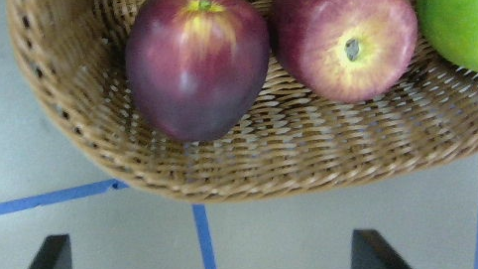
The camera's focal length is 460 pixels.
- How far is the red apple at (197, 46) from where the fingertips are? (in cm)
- 9.4 centimetres
